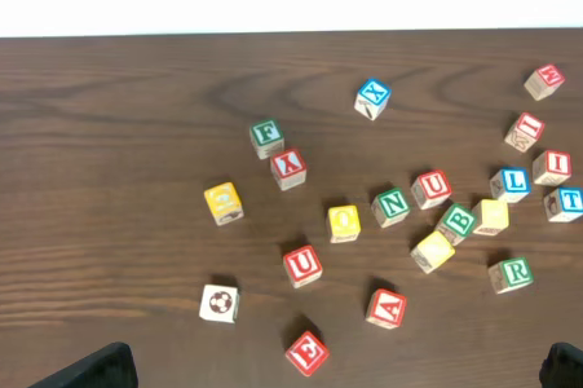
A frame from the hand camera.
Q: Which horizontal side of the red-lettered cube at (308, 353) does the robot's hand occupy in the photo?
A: right
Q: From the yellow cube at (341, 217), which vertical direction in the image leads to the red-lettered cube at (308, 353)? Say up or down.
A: down
